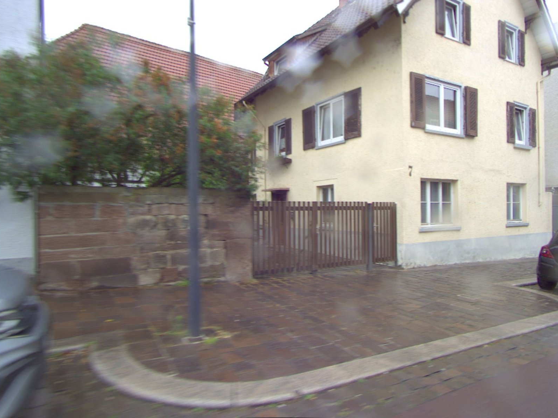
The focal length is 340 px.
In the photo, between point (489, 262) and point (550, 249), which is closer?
point (550, 249)

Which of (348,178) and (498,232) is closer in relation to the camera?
(348,178)

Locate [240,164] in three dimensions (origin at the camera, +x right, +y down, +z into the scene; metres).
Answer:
(-0.78, -0.87, 7.07)

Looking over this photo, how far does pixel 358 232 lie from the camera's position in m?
10.9

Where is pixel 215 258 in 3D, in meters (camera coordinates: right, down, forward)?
(-1.27, 0.94, 6.83)

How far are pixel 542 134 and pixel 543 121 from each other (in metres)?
0.66

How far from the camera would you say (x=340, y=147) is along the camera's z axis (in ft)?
37.9

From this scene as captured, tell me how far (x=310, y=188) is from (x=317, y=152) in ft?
4.39

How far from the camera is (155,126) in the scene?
624 centimetres

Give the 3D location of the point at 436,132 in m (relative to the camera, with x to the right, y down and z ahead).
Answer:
(4.73, -2.23, 10.31)

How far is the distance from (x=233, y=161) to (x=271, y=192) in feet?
27.2

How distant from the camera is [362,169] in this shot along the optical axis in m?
10.7

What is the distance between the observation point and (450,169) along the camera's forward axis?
10.6 meters

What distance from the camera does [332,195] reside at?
38.8 ft

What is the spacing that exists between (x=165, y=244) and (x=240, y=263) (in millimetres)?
1562

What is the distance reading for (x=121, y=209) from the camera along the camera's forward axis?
5.96 meters

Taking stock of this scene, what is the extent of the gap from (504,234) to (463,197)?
2.78 meters

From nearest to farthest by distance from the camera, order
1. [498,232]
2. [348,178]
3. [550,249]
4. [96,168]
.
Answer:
[96,168] → [550,249] → [348,178] → [498,232]

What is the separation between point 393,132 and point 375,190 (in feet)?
5.45

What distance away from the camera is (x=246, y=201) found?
23.3 feet

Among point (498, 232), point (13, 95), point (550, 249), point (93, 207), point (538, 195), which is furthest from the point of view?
point (538, 195)

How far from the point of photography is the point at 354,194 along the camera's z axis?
36.0ft

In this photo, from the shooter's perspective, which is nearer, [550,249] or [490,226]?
[550,249]
